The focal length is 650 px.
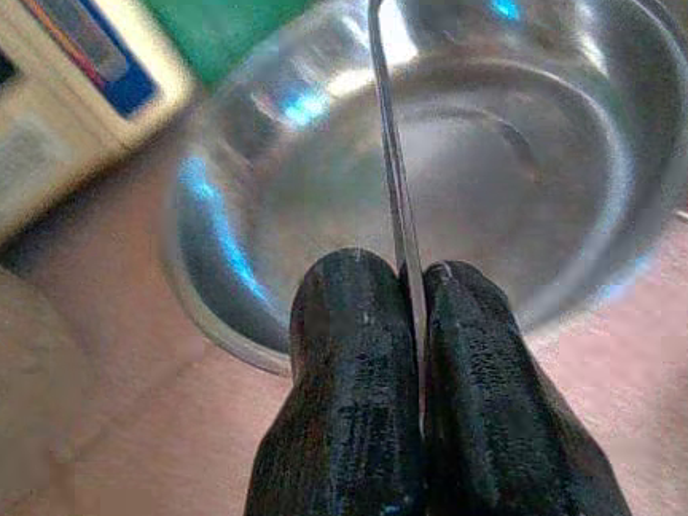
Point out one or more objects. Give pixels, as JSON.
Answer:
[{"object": "fork", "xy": [387, 117]}]

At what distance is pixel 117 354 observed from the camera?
22.7cm

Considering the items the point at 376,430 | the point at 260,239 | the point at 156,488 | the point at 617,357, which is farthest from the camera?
the point at 260,239

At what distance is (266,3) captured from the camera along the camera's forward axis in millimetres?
246

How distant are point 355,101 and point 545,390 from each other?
177 millimetres

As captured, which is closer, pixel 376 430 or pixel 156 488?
pixel 376 430

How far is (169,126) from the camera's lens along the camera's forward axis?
26.6 cm

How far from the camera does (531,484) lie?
5.7 cm

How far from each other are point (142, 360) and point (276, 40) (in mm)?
122

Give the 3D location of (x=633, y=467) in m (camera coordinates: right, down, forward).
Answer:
(0.069, 0.050, 0.150)

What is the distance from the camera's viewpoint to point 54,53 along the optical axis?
221 millimetres

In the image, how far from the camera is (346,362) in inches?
2.72

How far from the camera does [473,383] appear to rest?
0.219ft

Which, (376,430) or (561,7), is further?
(561,7)

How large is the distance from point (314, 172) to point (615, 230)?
10.2cm

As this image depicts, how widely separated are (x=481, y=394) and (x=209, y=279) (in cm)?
14.2

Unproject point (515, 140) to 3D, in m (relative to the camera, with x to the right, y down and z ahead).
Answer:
(0.057, -0.039, 0.210)

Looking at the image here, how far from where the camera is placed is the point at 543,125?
0.205 m
